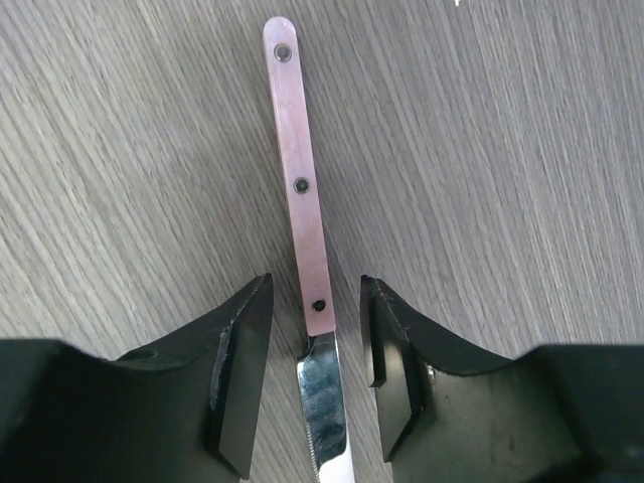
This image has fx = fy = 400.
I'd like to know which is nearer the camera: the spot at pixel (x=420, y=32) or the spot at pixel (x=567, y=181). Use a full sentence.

When the spot at pixel (x=420, y=32) and the spot at pixel (x=567, y=181) are compared by distance to the camera, the closer is the spot at pixel (x=420, y=32).

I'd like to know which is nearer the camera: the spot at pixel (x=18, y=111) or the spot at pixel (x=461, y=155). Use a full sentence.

When the spot at pixel (x=18, y=111) and the spot at pixel (x=461, y=155) are compared by distance to the camera, the closer is the spot at pixel (x=18, y=111).

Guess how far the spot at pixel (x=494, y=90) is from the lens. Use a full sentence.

The spot at pixel (x=494, y=90) has a depth from the camera of 16.5cm.

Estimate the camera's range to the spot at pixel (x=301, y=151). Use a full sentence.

The spot at pixel (x=301, y=151) appears at a camera distance of 14.3cm.

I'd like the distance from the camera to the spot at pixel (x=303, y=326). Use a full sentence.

The camera sees the spot at pixel (x=303, y=326) at a depth of 15.9cm.

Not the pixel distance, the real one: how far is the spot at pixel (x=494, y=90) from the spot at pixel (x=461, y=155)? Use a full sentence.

The 3D distance between the spot at pixel (x=494, y=90) and the spot at pixel (x=461, y=155) comes to 3.1cm.

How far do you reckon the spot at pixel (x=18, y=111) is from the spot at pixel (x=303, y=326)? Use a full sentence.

The spot at pixel (x=18, y=111) and the spot at pixel (x=303, y=326) are 12.2cm apart.

